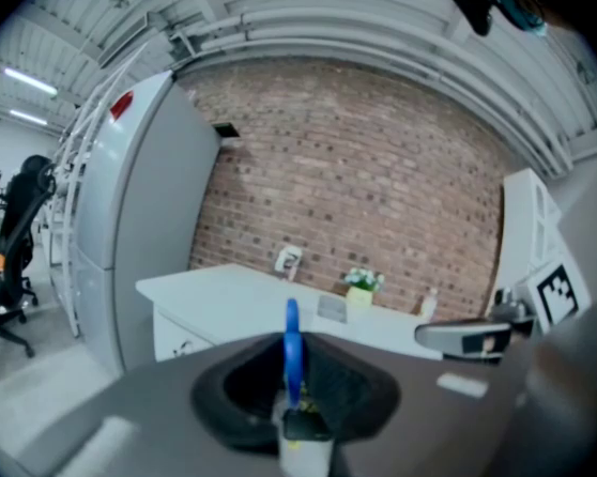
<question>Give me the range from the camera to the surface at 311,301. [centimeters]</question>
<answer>Estimated at 64.5 cm.</answer>
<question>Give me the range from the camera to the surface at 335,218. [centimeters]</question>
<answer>Estimated at 87.7 cm.</answer>
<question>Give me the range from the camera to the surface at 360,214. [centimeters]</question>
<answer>Estimated at 86.6 cm.</answer>
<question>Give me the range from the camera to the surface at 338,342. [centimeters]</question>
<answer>Estimated at 7.9 cm.</answer>
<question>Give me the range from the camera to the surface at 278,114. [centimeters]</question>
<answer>Estimated at 94.5 cm.</answer>
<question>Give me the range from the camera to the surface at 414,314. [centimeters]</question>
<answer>Estimated at 80.1 cm.</answer>
